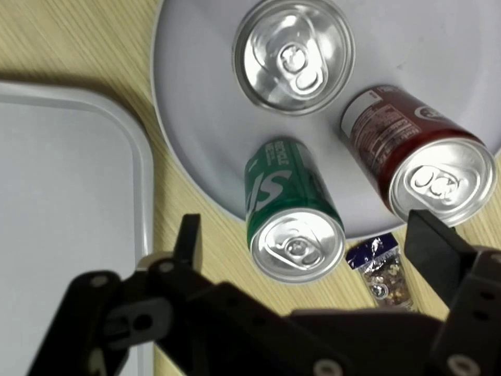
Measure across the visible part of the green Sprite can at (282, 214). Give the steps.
Real size ≈ 5.2 cm
Edge pixels: (247, 231), (328, 194)
Size in pixels = √((328 - 247)² + (231 - 194)²) = 89 px
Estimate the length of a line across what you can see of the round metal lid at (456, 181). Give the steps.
Real size ≈ 5.4 cm
Edge pixels: (394, 174), (495, 186)
Size in pixels = √((495 - 394)² + (186 - 174)²) = 102 px
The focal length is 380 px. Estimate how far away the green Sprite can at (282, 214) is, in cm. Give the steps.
Depth = focal length · real size / size in pixels = 380 · 5.2 / 89 = 22.2 cm
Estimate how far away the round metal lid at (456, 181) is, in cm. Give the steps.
Depth = focal length · real size / size in pixels = 380 · 5.4 / 102 = 20.1 cm
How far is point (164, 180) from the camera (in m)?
0.319
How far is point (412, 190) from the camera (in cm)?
19.8
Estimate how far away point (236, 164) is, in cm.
30.6
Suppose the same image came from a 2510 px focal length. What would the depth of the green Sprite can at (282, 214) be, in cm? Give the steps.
Depth = focal length · real size / size in pixels = 2510 · 5.2 / 89 = 146.7 cm
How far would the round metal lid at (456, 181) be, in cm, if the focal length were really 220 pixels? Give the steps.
Depth = focal length · real size / size in pixels = 220 · 5.4 / 102 = 11.6 cm
